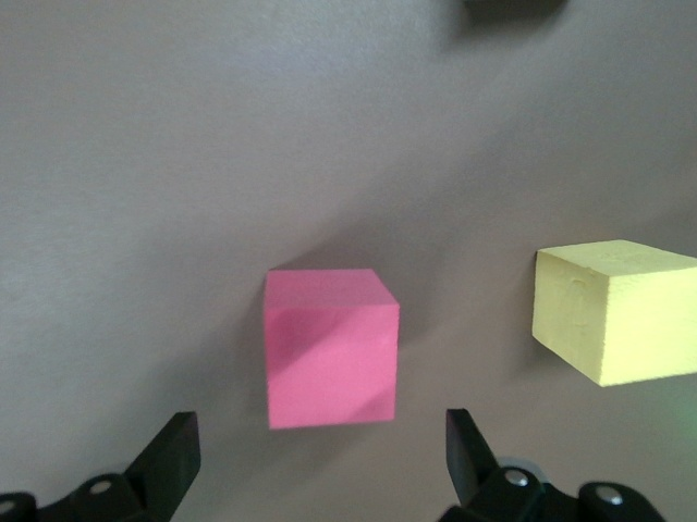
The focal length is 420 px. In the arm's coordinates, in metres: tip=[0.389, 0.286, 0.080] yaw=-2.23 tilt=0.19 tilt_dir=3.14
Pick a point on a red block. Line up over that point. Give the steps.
Red block: at (332, 346)
Going straight down, the gripper lands at: (319, 386)
Offset right in the picture ≈ 0.006 m
Offset up in the picture ≈ 0.018 m
Picture right, in the arm's axes = (cos(yaw), sin(yaw)) = (cos(-2.23), sin(-2.23)) = (-0.612, -0.790)
Picture up, in the arm's axes = (-sin(yaw), cos(yaw)) = (0.790, -0.612)
Move = offset right × picture right + offset up × picture up = 0.006 × (-0.612, -0.790) + 0.018 × (0.790, -0.612) = (0.011, -0.016) m
Target = tip + move = (0.389, 0.286) + (0.011, -0.016) = (0.400, 0.270) m
Distance to move = √(0.011² + (-0.016)²) = 0.019 m
Lined up before the move (within 0.02 m)? 0.019 < 0.02, so yes
